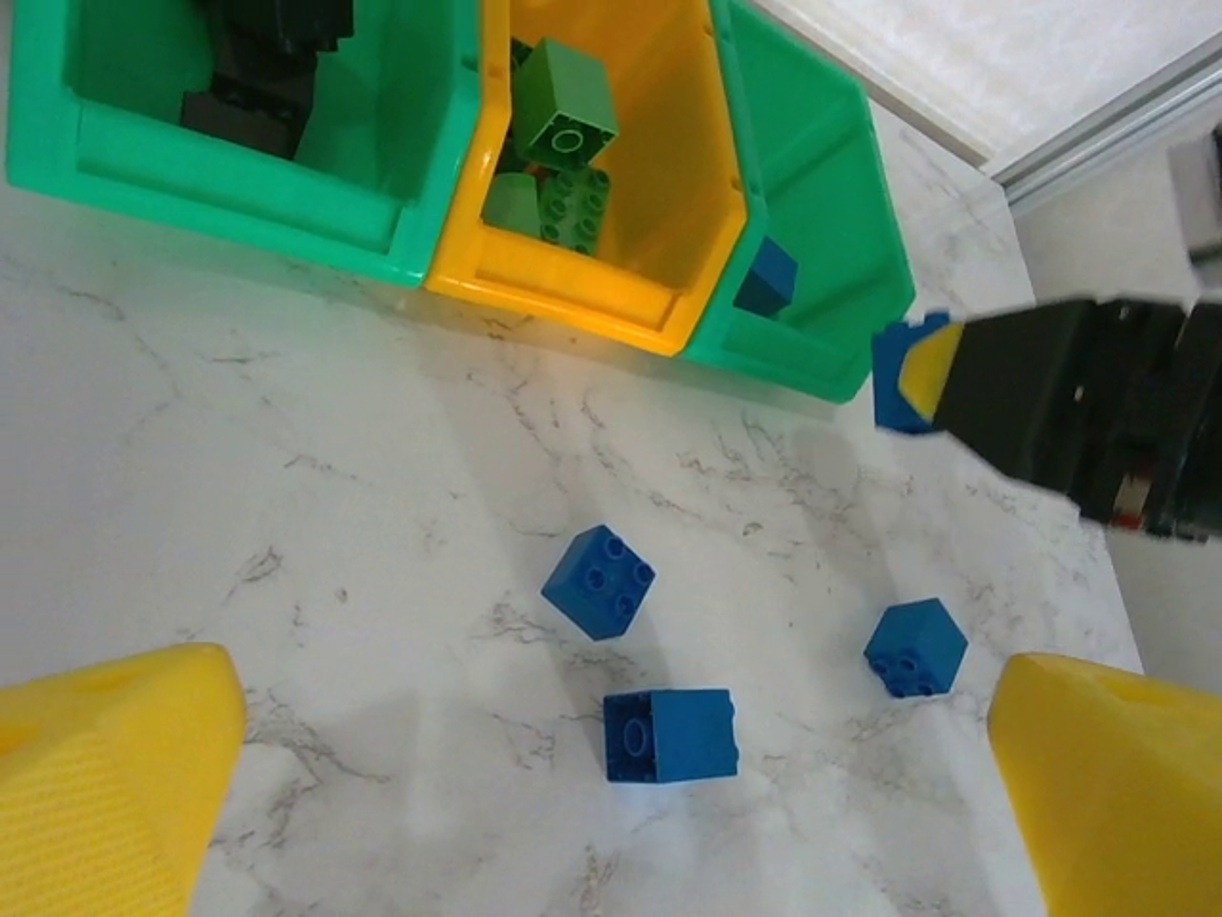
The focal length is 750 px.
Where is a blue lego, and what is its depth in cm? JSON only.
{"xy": [669, 736], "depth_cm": 26.6}
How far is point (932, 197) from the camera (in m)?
0.63
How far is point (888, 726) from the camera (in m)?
0.38
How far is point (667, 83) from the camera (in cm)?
35.7
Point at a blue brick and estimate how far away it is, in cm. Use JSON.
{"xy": [919, 644], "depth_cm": 36.7}
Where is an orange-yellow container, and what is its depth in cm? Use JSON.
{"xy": [676, 209], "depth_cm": 33.7}
